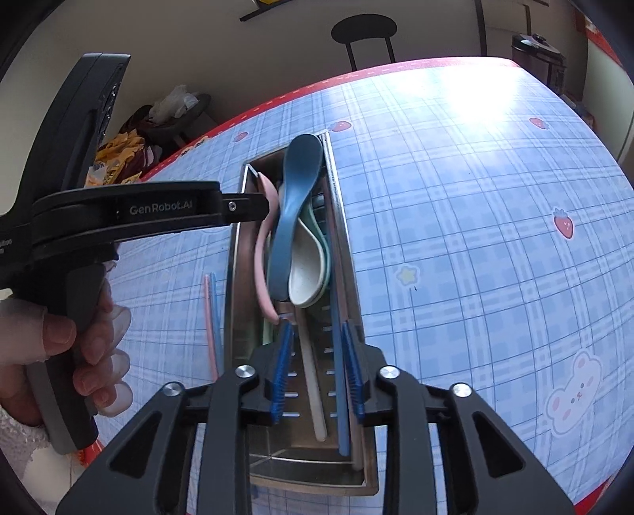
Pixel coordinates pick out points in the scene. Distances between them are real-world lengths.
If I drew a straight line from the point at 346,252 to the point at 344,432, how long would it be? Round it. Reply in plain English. As the crow flies, the point at 346,252 to the point at 344,432 is 5 in.
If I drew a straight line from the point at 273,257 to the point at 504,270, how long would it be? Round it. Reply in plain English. As the crow flies, the point at 273,257 to the point at 504,270 is 7 in.
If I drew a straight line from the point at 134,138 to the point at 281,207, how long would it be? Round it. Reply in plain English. As the crow flies, the point at 134,138 to the point at 281,207 is 39 in.
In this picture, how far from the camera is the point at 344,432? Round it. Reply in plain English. The camera sees the point at 344,432 at a depth of 5 in.
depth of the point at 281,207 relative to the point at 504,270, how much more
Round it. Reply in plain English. The depth of the point at 281,207 minus the depth of the point at 504,270 comes out to 3 in.
